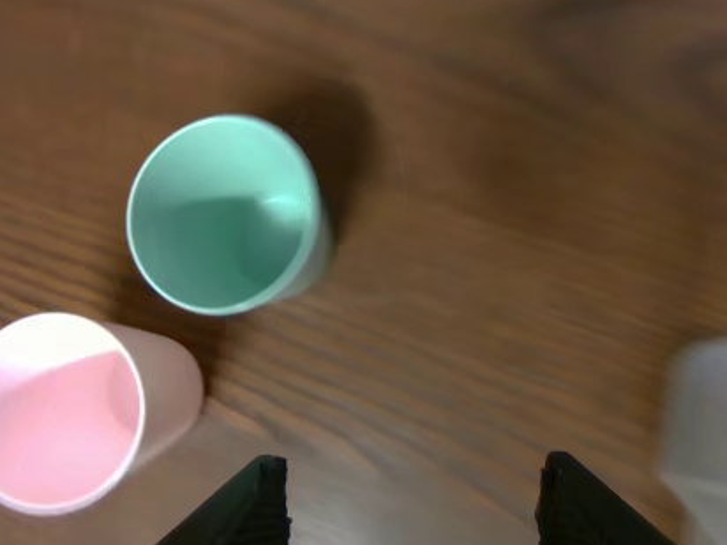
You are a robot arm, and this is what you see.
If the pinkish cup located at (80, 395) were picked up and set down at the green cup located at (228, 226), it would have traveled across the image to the right.
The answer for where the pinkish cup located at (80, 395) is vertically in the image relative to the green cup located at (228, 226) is down.
